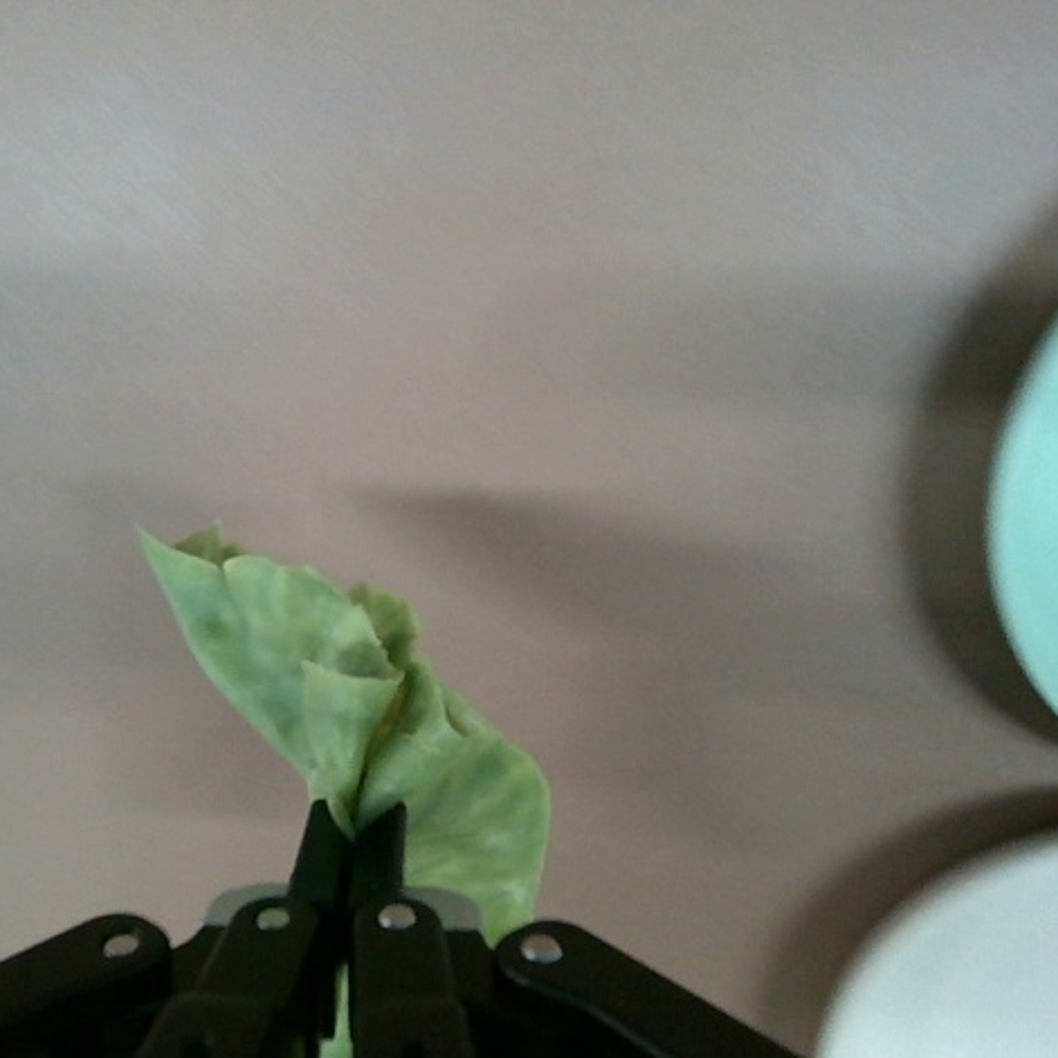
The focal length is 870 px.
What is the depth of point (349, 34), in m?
0.231
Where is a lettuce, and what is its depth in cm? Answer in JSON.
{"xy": [358, 710], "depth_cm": 15.5}
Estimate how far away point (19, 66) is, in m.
0.240
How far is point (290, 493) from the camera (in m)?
0.272
